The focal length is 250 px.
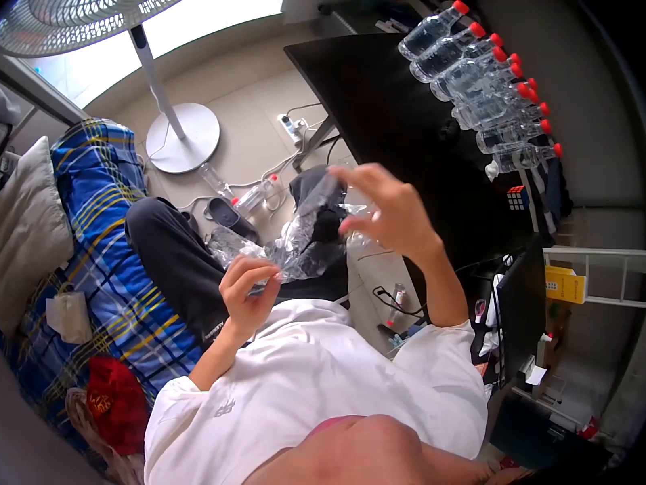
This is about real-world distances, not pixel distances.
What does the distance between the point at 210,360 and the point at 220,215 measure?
0.773m

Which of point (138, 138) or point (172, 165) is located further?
point (138, 138)

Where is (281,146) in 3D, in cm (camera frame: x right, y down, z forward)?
(-18.8, -45.3, 109.7)

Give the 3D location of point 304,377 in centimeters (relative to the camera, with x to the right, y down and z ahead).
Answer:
(-2.6, 21.9, 36.3)

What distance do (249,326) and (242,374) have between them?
0.420ft

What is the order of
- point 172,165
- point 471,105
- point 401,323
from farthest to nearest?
point 401,323, point 172,165, point 471,105

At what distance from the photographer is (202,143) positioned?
949mm

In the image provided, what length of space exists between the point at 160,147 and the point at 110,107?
30.00 inches

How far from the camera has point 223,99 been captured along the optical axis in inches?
38.66

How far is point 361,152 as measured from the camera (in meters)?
0.527

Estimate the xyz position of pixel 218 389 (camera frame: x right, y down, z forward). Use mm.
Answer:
(-171, 248, 339)

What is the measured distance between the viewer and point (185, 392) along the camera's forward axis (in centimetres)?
33.2

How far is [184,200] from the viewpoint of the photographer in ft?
3.168

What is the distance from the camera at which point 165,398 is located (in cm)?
32.2

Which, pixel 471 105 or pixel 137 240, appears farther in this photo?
pixel 471 105

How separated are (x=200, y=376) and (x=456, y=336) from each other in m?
0.457

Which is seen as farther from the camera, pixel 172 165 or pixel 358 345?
pixel 172 165

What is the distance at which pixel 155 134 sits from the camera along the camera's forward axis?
2.777 ft

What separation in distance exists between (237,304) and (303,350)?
197 mm

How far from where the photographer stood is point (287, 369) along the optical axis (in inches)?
15.51

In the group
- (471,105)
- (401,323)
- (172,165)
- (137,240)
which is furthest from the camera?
(401,323)

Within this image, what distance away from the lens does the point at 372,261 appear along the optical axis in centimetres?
124.9

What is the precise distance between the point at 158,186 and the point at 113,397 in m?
0.879
